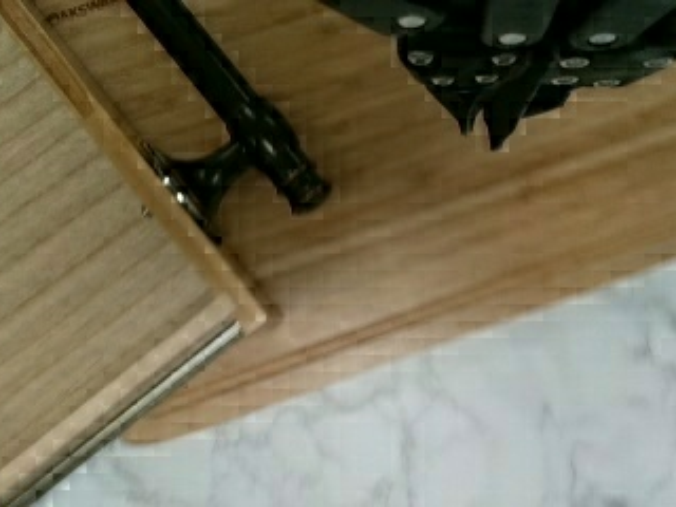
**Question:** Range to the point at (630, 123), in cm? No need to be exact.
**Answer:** 39 cm

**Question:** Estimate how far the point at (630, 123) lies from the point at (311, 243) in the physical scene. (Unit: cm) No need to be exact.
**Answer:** 21 cm

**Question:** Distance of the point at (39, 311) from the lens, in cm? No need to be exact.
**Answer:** 36 cm

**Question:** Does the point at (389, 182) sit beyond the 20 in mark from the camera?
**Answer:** no

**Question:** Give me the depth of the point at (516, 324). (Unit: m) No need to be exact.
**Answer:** 0.40 m

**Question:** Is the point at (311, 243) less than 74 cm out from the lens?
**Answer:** yes

